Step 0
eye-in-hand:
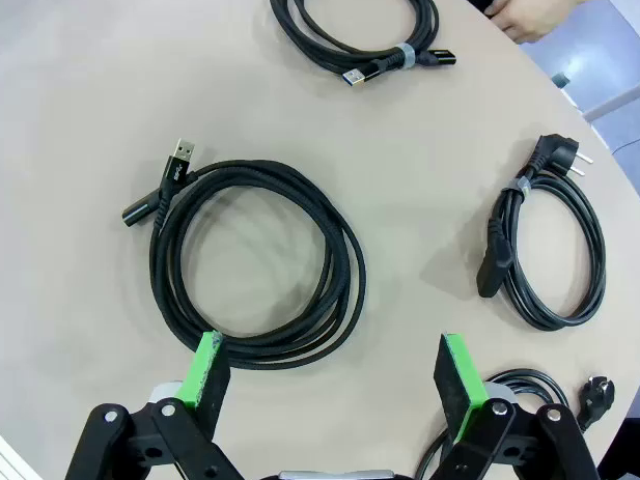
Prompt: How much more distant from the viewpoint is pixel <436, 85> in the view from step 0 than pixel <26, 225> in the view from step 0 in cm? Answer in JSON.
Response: {"answer_cm": 7.2}

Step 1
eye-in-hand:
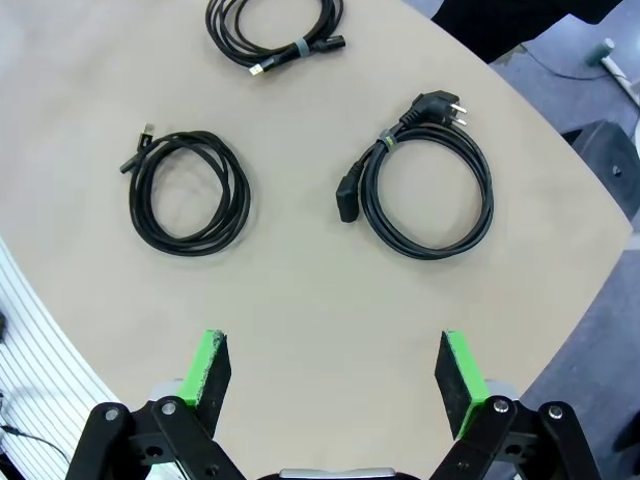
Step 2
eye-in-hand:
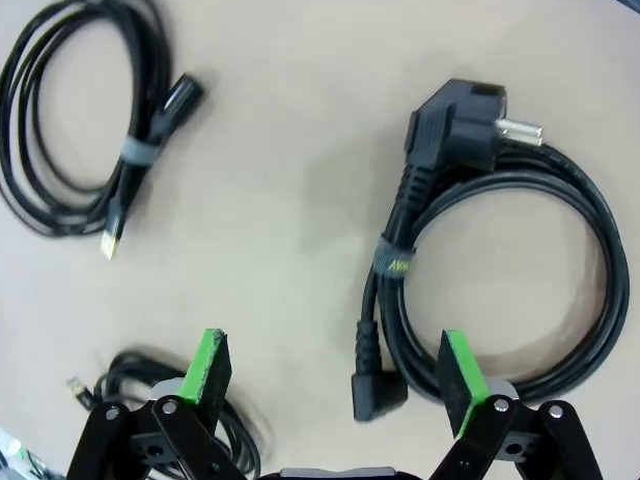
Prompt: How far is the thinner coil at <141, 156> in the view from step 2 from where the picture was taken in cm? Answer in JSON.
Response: {"answer_cm": 18.0}

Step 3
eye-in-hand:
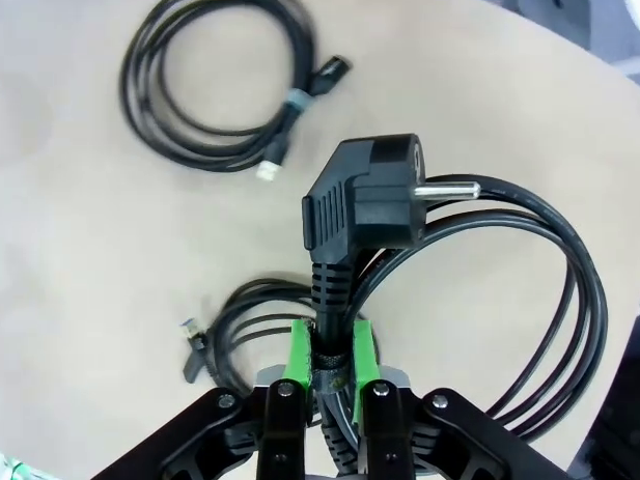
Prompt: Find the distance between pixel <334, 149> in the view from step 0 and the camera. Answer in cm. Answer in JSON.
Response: {"answer_cm": 26.8}

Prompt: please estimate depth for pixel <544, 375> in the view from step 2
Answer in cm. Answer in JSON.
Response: {"answer_cm": 18.2}

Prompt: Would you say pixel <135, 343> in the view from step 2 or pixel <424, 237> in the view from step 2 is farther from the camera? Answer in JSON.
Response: {"answer": "pixel <135, 343> in the view from step 2"}

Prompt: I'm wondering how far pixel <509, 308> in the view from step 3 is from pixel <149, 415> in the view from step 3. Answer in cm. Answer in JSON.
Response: {"answer_cm": 36.6}

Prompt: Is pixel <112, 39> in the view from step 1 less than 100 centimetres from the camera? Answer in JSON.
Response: {"answer": true}

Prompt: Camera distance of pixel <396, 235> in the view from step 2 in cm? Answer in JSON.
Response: {"answer_cm": 16.3}

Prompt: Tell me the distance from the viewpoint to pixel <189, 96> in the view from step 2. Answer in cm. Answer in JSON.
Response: {"answer_cm": 16.9}

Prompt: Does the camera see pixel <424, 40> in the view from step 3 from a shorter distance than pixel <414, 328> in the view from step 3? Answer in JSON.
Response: {"answer": true}

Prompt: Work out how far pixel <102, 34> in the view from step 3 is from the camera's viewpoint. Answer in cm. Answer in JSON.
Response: {"answer_cm": 24.7}

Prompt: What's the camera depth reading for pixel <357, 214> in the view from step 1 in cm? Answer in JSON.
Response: {"answer_cm": 36.9}

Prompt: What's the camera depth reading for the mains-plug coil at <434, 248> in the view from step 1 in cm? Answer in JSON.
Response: {"answer_cm": 37.2}

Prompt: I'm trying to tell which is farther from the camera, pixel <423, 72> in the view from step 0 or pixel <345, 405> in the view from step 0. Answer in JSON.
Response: {"answer": "pixel <423, 72> in the view from step 0"}

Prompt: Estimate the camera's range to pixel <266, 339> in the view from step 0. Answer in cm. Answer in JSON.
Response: {"answer_cm": 22.9}

